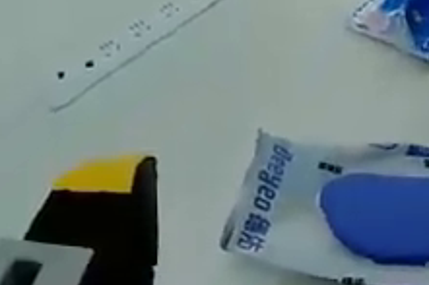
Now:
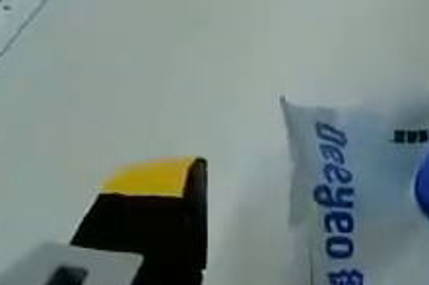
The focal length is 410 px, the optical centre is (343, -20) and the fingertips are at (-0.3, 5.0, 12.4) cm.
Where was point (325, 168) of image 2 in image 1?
[269, 164]
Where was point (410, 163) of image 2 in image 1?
[323, 180]
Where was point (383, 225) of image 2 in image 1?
[292, 203]
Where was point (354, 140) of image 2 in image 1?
[295, 160]
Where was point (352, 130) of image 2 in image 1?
[296, 155]
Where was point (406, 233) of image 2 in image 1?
[304, 211]
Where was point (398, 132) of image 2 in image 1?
[322, 163]
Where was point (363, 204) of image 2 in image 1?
[285, 189]
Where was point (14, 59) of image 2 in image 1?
[98, 95]
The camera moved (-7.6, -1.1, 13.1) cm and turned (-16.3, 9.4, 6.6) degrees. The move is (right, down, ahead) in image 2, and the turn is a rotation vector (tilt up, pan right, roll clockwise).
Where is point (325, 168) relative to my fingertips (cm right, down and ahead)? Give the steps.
In image 1: (269, 164)
Lens distortion: too large to triangulate
Depth by eye ≈ 14.3 cm
Right of the camera ≈ -0.7 cm
Down from the camera ≈ 7.1 cm
From the fingertips = (right, down, depth) − fingertips = (-0.7, 7.1, 14.3) − (-0.3, 5.0, 12.4) = (-0.4, 2.1, 1.9) cm
Would the fingertips close on that exact spot? no
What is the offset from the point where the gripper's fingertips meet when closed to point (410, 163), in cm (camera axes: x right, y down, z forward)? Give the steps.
In image 1: (323, 180)
Lens distortion: noticeable, but triangulation still works here
Without the rotation = (323, 180) rotated by (16.3, -9.4, -6.6) degrees = (274, 57)
Shift in x = 274 − 410 = -136 px
Pixels from centre = 274 − 343 = -69 px
Depth = (focal length × move right − pixels from centre × move ahead) ÷ shift = (410 × (-7.6) − (-69) × 13.1) ÷ (-136) = (-3116 − (-903.9)) ÷ (-136) = -2212.1 ÷ (-136) = 16.3 cm
Right of the camera ≈ 2.9 cm
Down from the camera ≈ 7.9 cm
From the fingertips = (right, down, depth) − fingertips = (2.9, 7.9, 16.3) − (-0.3, 5.0, 12.4) = (3.2, 2.9, 3.9) cm
Would the fingertips close on that exact spot? no
